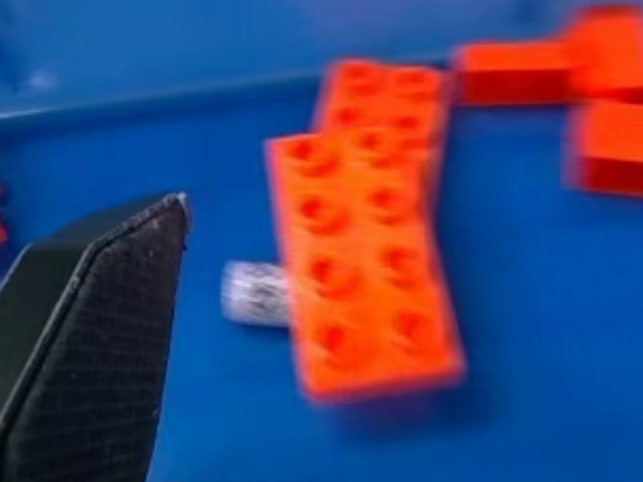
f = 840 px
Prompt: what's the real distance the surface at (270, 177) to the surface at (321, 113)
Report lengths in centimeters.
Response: 2.4 cm.

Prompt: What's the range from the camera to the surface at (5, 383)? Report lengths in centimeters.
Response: 6.4 cm.

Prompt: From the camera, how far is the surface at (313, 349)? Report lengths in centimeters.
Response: 17.2 cm.

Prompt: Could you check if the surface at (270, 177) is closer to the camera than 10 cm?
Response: No.

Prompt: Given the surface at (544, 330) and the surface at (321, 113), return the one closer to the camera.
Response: The surface at (544, 330).

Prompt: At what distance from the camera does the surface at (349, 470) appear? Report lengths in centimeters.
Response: 17.7 cm.

